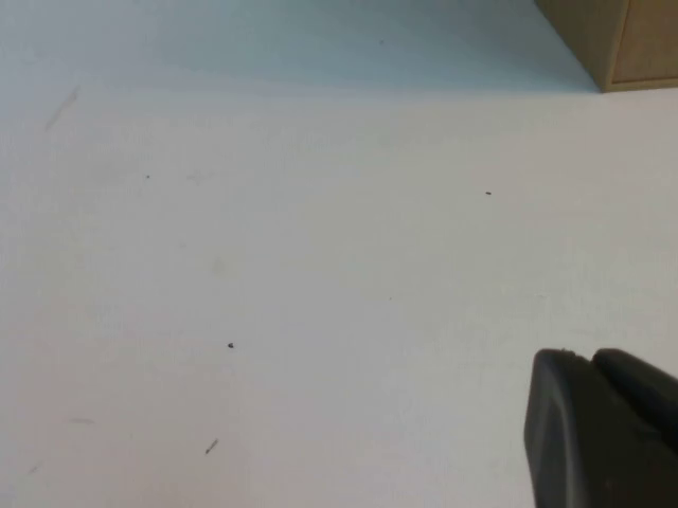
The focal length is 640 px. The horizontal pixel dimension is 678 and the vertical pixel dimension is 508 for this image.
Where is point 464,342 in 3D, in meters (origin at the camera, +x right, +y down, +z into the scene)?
(0.056, 0.034, 0.274)

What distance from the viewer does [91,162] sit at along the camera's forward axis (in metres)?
0.389

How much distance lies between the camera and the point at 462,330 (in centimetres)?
27.9

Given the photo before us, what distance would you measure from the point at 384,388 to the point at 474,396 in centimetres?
3.5

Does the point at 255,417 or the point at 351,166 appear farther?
the point at 351,166

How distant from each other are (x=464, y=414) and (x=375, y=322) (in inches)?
2.28

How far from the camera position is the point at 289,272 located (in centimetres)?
31.0

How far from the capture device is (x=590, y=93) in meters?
0.423

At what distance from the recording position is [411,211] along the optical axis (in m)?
0.341

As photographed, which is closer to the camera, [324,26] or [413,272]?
[413,272]

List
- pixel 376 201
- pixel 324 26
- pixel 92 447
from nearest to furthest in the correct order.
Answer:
pixel 92 447
pixel 376 201
pixel 324 26

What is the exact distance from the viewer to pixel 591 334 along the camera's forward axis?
0.903ft

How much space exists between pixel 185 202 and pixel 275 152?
66 millimetres

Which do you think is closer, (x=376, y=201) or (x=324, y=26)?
(x=376, y=201)

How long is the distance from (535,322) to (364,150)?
0.156 metres

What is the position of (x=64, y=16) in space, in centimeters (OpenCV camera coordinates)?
(-23.1, -21.3, 55.9)

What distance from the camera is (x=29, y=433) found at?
0.820ft

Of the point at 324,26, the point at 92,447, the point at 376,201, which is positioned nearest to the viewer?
the point at 92,447

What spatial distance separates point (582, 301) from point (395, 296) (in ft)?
0.272

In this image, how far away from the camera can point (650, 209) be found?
0.333 meters

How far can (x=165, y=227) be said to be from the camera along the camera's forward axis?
0.341 metres

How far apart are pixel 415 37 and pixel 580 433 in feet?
1.500

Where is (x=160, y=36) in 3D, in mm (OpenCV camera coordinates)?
(-138, -182, 519)
